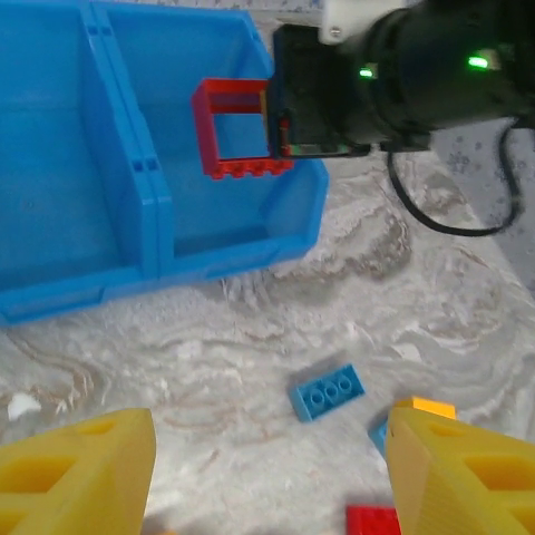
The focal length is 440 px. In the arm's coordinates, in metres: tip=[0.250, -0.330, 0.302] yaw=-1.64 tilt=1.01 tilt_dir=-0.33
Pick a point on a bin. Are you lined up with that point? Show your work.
Bin: at (124, 167)
Going straight down, the gripper lands at: (129, 489)
Offset right in the image ≈ -0.045 m
Offset up in the image ≈ 0.208 m
Image right, in the arm's axes = (cos(yaw), sin(yaw)) = (cos(-1.64), sin(-1.64)) = (-0.069, -0.998)
Image up, in the arm's axes = (-sin(yaw), cos(yaw)) = (0.998, -0.069)
Move = offset right × image right + offset up × image up = -0.045 × (-0.069, -0.998) + 0.208 × (0.998, -0.069) = (0.211, 0.031) m
Goal = tip + move = (0.250, -0.330) + (0.211, 0.031) = (0.461, -0.299) m
Length of the move = √(0.211² + 0.031²) = 0.213 m
Lined up (within 0.02 m)? 0.213 ≥ 0.02, so no
